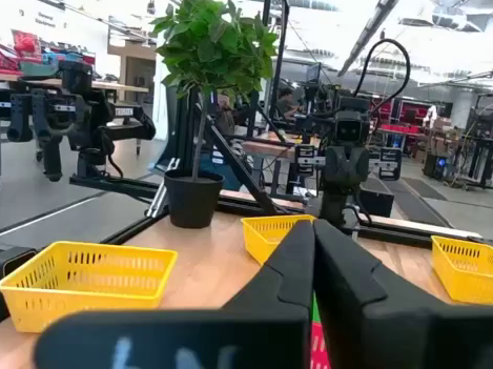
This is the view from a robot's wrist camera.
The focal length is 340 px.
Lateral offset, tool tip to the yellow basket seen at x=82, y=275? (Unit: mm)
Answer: left by 269 millimetres
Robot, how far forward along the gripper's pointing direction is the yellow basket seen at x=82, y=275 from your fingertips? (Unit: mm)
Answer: approx. 263 millimetres
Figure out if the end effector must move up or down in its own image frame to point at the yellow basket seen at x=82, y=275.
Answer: down
